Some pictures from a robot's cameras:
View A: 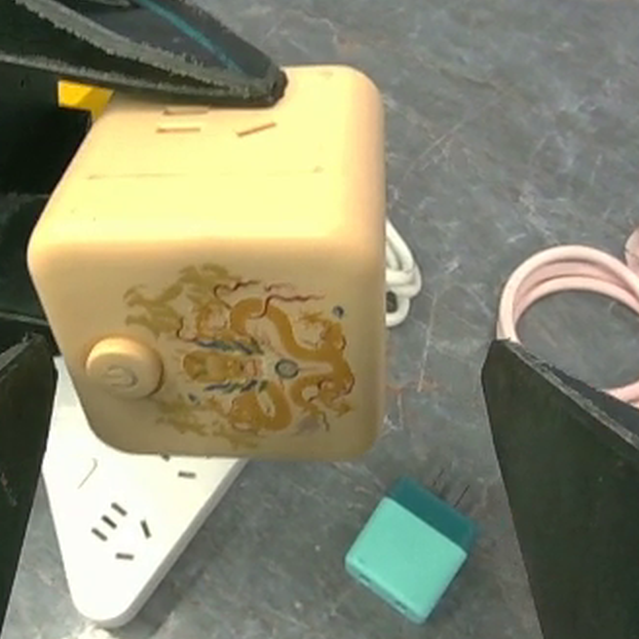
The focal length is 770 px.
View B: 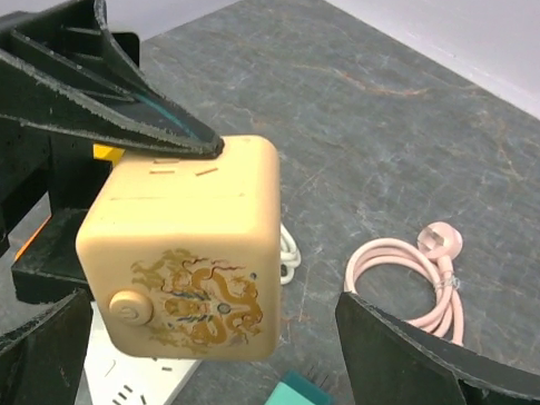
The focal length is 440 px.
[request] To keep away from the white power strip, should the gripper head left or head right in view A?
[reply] right
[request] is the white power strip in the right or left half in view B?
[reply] left
